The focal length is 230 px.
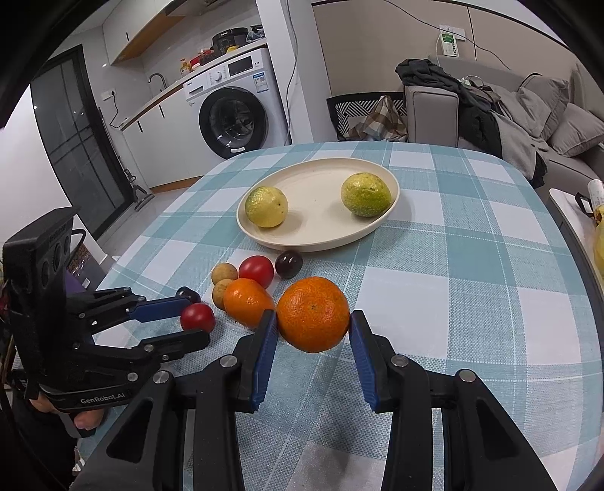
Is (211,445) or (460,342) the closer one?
(211,445)

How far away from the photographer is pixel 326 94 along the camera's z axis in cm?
139.1

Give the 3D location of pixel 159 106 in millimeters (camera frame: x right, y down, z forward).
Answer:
(-1260, -1271, 1261)

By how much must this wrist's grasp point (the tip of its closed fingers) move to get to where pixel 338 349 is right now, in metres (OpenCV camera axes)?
(0.018, 0.030, 0.036)

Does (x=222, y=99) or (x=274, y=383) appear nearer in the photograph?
(x=274, y=383)

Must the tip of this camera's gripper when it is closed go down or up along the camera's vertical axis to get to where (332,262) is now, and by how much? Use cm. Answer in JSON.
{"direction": "up", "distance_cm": 3.6}

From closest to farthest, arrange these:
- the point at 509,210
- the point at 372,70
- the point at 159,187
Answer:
the point at 509,210 < the point at 372,70 < the point at 159,187

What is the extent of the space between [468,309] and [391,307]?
7.0 centimetres

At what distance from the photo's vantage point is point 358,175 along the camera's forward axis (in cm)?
23.4

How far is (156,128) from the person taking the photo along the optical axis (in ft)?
4.745

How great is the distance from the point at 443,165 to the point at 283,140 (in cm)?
106.5

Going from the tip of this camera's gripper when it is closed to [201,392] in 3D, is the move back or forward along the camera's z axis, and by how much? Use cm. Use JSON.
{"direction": "back", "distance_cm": 7.1}

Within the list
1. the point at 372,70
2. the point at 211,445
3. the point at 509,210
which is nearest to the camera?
the point at 211,445

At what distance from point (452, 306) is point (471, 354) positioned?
4.6cm

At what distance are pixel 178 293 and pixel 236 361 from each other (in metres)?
0.161

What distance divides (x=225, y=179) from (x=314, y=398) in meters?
0.437

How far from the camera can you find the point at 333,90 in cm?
150.9

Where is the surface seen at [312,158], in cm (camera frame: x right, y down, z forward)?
(-0.1, -20.3, 42.4)

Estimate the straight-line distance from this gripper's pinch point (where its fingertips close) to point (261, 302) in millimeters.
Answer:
60

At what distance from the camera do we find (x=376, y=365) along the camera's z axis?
0.076 meters

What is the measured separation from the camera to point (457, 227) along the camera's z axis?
228 millimetres

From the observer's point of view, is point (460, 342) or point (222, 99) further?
point (222, 99)

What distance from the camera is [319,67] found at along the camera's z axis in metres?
1.195

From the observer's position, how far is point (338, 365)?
156 millimetres

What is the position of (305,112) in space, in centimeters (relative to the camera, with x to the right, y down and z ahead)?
(-4.0, -79.3, 105.2)

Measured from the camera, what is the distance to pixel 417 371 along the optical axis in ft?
0.228

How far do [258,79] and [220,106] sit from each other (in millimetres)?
357
